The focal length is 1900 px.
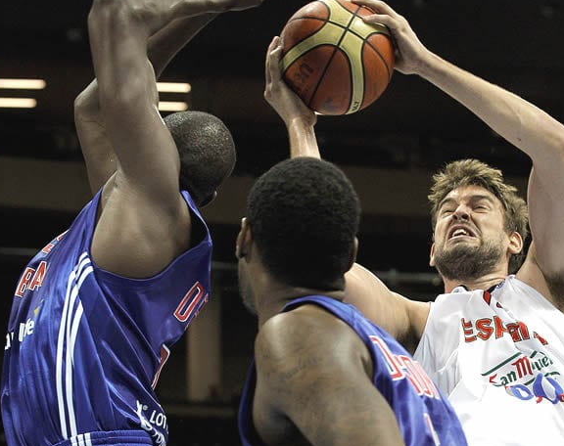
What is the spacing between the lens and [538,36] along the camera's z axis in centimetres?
2106

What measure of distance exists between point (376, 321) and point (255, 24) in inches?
554

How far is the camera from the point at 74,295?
5.14m

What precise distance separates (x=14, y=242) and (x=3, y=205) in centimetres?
45

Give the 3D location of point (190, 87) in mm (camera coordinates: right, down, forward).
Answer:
(-1066, -1580, 22115)

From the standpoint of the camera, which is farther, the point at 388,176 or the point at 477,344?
the point at 388,176

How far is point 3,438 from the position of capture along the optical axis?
65.6 feet

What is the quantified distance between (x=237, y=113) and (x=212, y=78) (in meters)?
1.31

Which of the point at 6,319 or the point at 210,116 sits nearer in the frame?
the point at 210,116

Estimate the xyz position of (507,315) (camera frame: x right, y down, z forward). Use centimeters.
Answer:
(76, 31, 636)

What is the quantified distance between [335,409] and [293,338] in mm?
246

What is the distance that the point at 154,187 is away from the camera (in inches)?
203

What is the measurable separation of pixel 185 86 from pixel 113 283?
16.9m

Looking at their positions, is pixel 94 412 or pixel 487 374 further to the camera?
pixel 487 374

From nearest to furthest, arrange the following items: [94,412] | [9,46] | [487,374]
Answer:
[94,412] < [487,374] < [9,46]

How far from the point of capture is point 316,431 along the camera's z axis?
3.27 metres

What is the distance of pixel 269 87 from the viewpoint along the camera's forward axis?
6.40 metres

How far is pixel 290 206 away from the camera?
12.0 ft

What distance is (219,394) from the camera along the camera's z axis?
74.6 ft

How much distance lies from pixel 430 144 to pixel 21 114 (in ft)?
16.1

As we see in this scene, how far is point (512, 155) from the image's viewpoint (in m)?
22.8

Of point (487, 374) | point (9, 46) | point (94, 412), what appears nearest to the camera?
point (94, 412)

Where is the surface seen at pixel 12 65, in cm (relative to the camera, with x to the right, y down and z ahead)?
(-307, -180, 2162)
